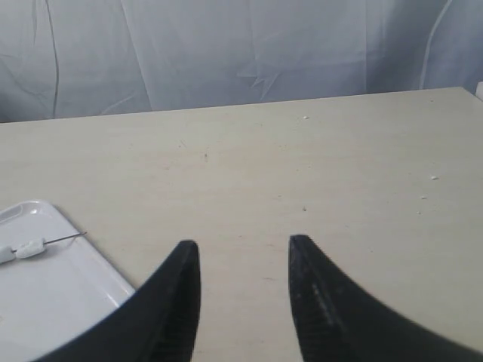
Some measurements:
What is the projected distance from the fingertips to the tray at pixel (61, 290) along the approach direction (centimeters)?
about 19.0 centimeters

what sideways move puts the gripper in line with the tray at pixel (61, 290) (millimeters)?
left by 167 millimeters

